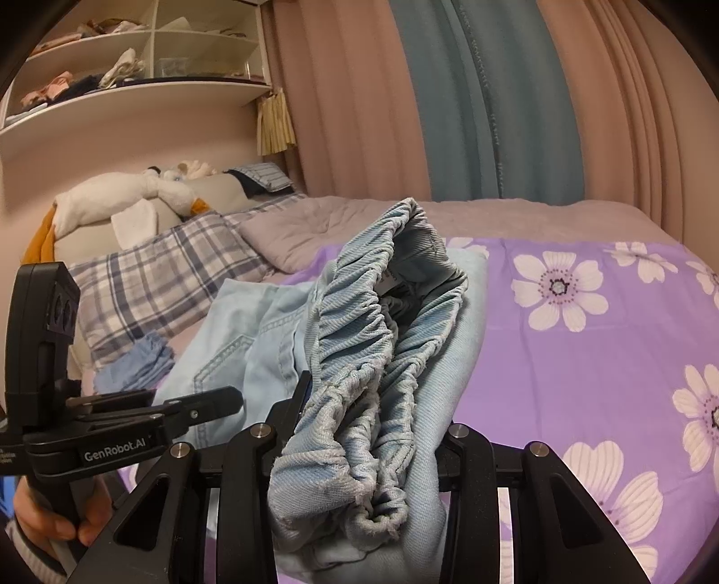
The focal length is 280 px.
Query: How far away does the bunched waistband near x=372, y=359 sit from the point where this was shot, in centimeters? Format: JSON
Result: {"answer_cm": 8.4}
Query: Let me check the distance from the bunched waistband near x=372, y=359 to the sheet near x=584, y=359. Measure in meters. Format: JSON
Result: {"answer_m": 0.420}
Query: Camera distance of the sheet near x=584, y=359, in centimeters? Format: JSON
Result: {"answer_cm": 31.7}
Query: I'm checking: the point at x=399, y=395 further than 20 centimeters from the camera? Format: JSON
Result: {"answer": false}
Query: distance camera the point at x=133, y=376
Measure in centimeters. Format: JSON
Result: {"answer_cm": 43.8}
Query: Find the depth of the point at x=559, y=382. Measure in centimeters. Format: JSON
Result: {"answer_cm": 30.0}
